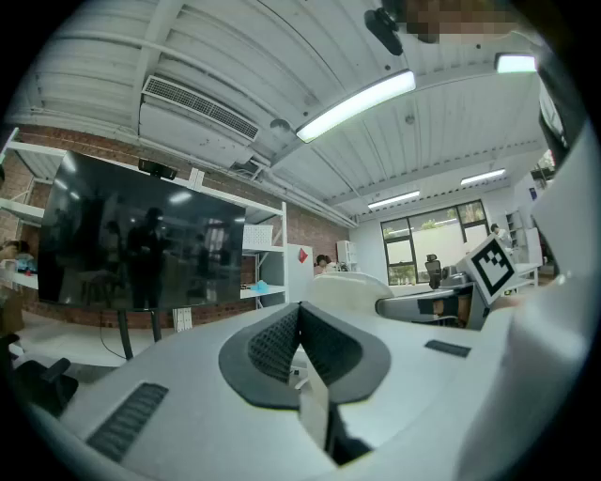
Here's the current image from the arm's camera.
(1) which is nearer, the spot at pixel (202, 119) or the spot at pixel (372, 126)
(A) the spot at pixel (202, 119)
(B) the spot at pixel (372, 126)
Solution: (A) the spot at pixel (202, 119)
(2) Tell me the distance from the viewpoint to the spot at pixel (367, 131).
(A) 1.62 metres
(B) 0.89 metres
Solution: (A) 1.62 metres
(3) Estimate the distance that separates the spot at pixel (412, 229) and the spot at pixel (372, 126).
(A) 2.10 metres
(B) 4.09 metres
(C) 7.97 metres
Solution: (B) 4.09 metres
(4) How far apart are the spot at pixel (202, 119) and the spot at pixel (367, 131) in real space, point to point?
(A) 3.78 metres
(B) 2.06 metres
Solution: (B) 2.06 metres
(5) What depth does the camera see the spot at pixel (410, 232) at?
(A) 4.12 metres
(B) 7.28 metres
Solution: (A) 4.12 metres
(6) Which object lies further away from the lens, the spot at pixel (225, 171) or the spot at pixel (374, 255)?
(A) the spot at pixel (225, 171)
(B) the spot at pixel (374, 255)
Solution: (B) the spot at pixel (374, 255)
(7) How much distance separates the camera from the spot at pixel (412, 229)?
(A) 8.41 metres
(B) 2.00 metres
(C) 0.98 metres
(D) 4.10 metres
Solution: (D) 4.10 metres
